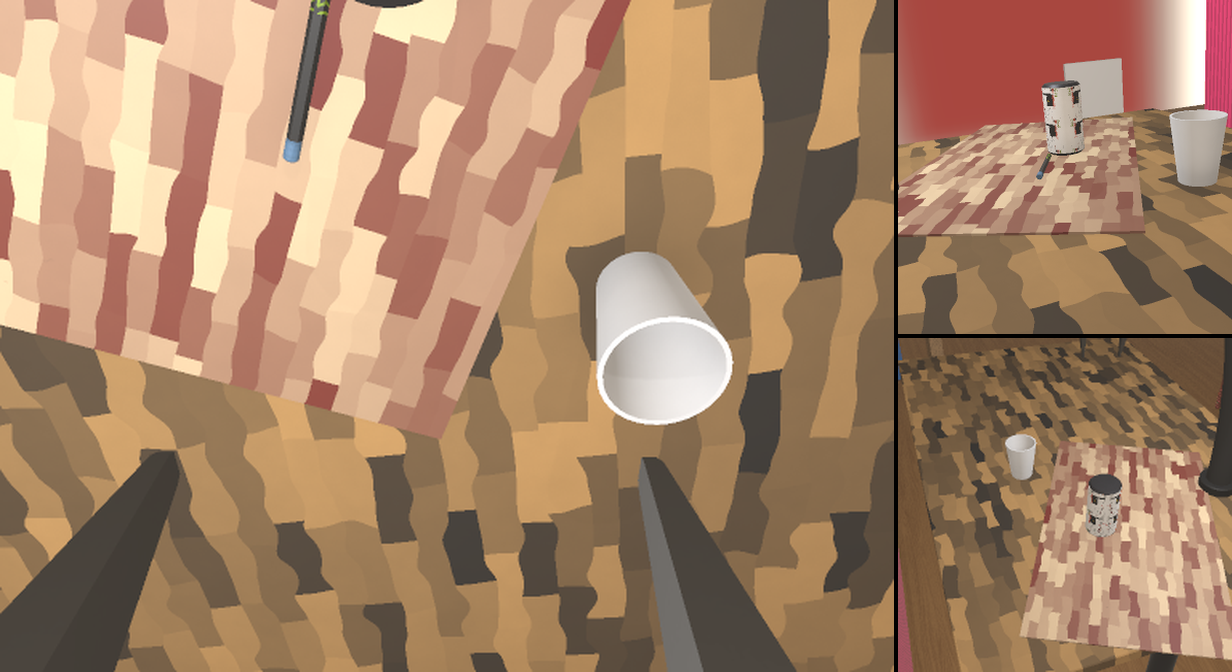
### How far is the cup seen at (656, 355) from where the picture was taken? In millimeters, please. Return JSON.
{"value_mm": 503}

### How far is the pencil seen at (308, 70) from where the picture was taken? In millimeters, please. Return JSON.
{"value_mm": 438}

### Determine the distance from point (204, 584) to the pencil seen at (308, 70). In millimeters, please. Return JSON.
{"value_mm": 437}

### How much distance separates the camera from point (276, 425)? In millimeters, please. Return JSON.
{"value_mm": 588}

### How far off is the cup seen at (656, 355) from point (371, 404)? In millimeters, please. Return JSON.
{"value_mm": 193}

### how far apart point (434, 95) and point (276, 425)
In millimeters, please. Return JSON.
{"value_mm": 260}

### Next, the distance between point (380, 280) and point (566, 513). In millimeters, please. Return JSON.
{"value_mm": 242}

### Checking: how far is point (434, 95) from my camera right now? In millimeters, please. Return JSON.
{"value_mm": 453}

